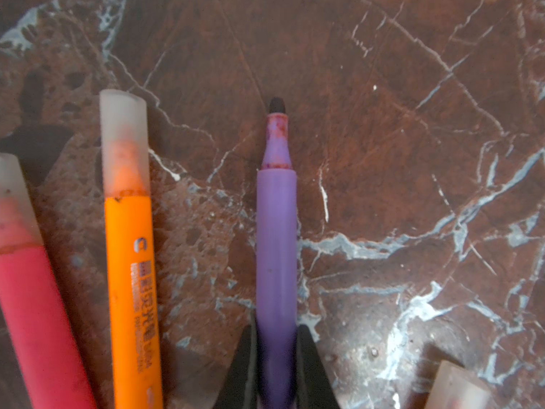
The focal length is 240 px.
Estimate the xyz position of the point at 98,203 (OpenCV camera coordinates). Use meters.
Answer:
(-0.071, 0.000, 0.101)

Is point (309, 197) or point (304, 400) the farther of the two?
point (309, 197)

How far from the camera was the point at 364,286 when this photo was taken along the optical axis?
0.322 feet

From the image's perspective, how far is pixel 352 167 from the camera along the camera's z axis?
0.322 ft

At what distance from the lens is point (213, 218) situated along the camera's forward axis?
0.328 ft

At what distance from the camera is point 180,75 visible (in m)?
0.100

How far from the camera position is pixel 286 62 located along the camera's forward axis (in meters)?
0.099

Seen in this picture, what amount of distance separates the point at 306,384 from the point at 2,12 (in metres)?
0.173

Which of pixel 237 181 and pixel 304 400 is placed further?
pixel 237 181

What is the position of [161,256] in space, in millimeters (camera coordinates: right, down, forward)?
(-45, 20, 100)

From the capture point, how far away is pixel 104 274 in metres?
0.101

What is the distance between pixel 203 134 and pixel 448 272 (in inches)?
4.44

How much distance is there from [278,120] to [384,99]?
0.154ft

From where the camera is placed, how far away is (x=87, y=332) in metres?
0.102

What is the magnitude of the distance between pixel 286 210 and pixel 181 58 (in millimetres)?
74

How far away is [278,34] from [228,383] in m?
0.115

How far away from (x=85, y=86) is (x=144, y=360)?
0.103 metres

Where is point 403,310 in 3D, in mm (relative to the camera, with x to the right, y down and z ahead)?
(53, 40, 98)

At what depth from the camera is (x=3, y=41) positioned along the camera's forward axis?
0.102 m

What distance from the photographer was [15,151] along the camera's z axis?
10.2 cm
